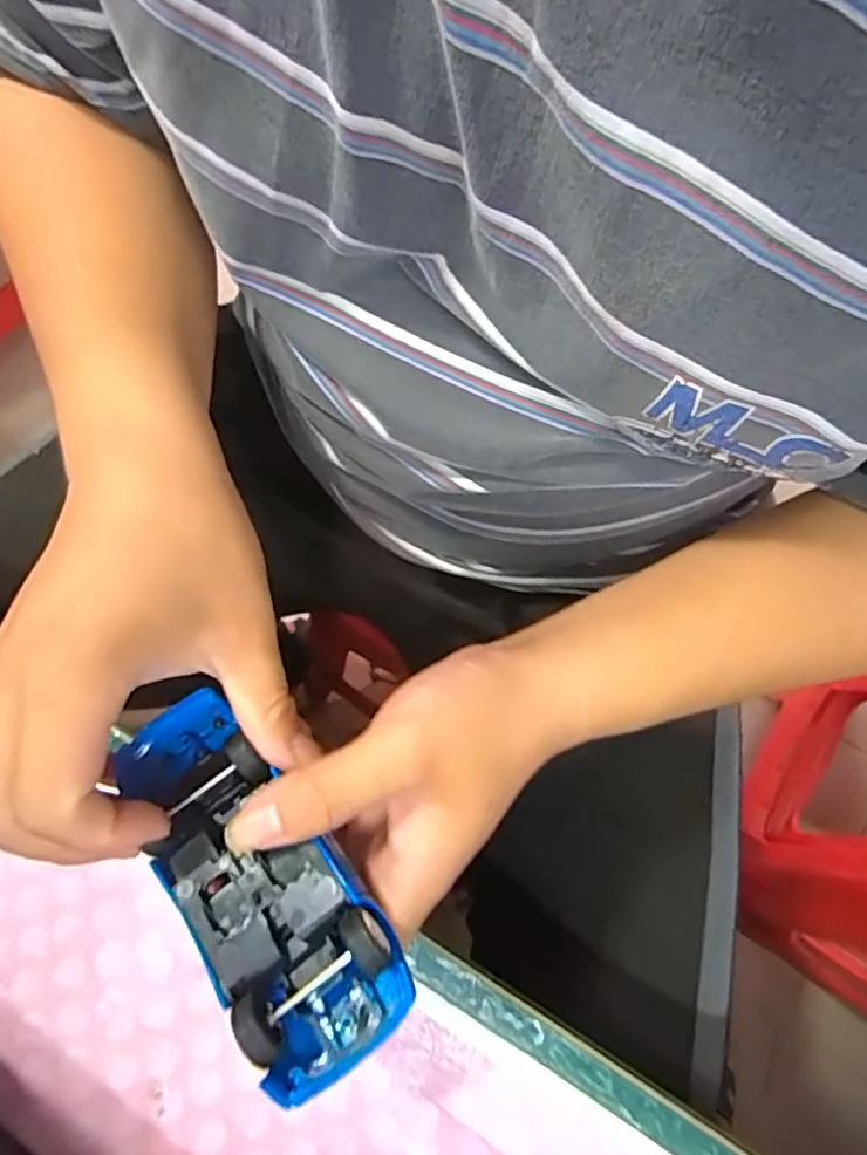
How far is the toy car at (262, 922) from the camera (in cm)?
23.4
